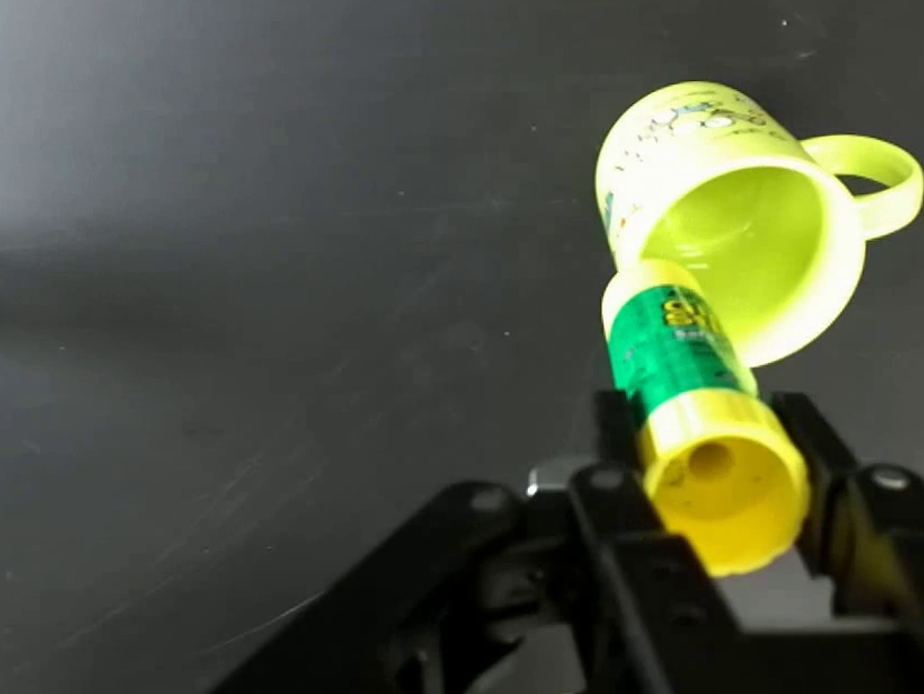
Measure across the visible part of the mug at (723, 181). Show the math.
True size ≈ 11.5 cm
Opposite edges: (629, 110), (857, 281)
Size in pixels = √((857 - 629)² + (281 - 110)²) = 285 px
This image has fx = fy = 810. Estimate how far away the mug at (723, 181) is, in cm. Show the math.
Distance from the camera = focal length × true size / size in pixels = 810 × 11.5 / 285 = 32.7 cm
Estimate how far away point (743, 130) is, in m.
0.282
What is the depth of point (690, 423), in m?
0.154
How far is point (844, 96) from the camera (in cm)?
36.1
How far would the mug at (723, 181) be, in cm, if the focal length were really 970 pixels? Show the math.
Distance from the camera = focal length × true size / size in pixels = 970 × 11.5 / 285 = 39.1 cm
